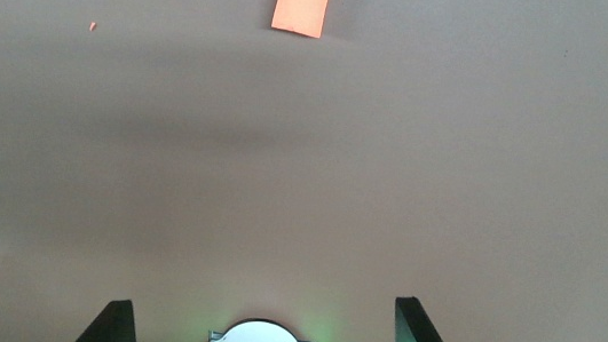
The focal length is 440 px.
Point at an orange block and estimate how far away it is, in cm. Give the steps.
Location: (300, 1)
Endpoints: (277, 2), (324, 12)
Size in pixels = √((324 - 277)² + (12 - 2)²) = 48 px
Actual size ≈ 6.2 cm
Depth = focal length · actual size / size in pixels = 440 · 6.2 / 48 = 56.8 cm
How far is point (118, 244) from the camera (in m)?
0.72
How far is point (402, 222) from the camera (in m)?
0.68
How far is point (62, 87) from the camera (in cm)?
63.7
